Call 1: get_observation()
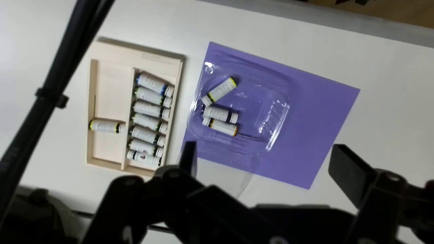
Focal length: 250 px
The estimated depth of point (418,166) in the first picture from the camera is 591 mm.
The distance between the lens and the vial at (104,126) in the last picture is 546 mm.
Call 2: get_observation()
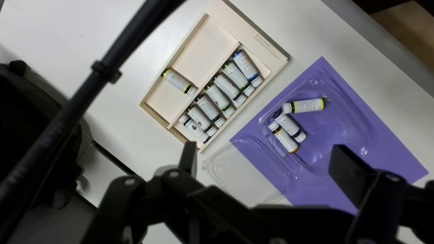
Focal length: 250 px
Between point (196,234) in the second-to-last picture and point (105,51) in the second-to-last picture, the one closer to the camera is point (196,234) in the second-to-last picture.
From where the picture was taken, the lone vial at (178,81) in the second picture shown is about 528 mm away.
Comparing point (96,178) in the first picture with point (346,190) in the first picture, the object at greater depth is point (96,178) in the first picture.
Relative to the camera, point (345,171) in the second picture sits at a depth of 140 mm.
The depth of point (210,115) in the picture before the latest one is 526 mm.
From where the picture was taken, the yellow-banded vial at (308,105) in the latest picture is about 488 mm away.
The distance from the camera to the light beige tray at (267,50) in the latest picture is 473 mm.
